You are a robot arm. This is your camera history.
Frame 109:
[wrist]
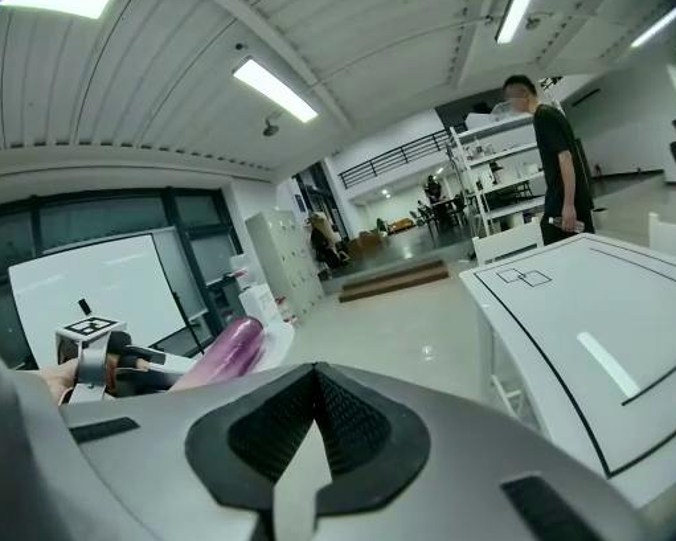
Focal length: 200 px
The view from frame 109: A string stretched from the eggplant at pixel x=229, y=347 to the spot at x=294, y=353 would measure 2.27 meters.
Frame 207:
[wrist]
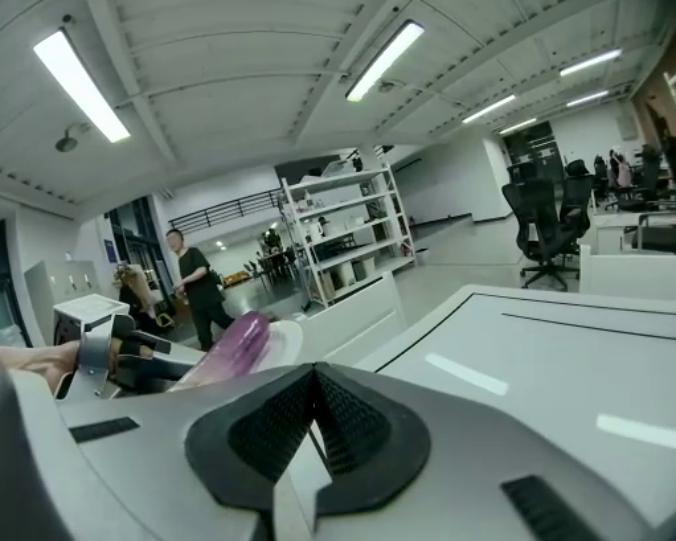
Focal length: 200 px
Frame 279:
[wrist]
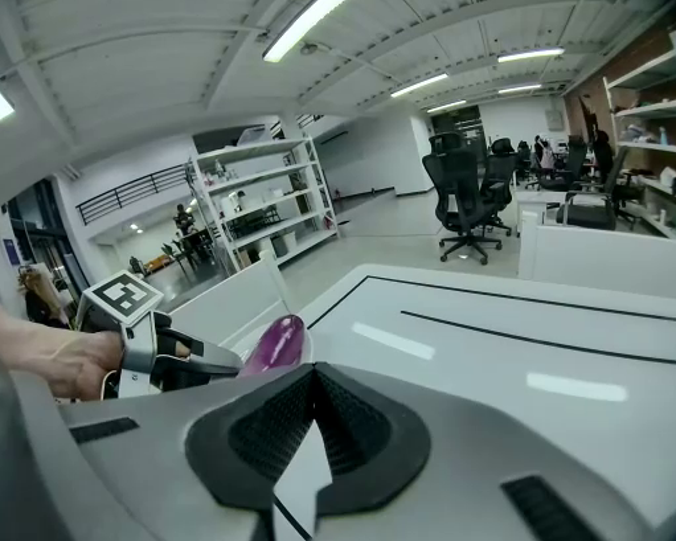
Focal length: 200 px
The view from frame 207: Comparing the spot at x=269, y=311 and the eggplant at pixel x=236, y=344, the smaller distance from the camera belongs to the eggplant at pixel x=236, y=344.
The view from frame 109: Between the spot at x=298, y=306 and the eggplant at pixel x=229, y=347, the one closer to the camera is the eggplant at pixel x=229, y=347.
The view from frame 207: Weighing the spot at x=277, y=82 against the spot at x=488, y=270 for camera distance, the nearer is the spot at x=277, y=82.
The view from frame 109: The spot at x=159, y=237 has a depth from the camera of 2.00 meters.
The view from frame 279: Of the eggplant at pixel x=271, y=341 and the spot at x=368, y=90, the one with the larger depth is the spot at x=368, y=90.
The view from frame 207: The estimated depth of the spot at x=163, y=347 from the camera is 0.15 meters.
